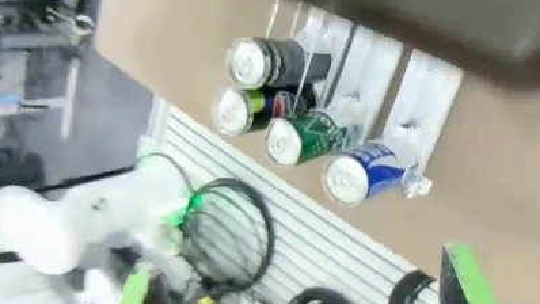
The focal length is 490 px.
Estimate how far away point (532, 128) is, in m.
0.517
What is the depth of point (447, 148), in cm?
57.0
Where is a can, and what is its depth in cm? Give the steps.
Location: (257, 61)
Opposite edges: (278, 41), (278, 87)
Apparent size = 87 − 41 = 46 px
True size ≈ 5.1 cm
Depth = focal length × true size / apparent size = 490 × 5.1 / 46 = 54.3 cm
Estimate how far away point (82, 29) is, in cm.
236.0
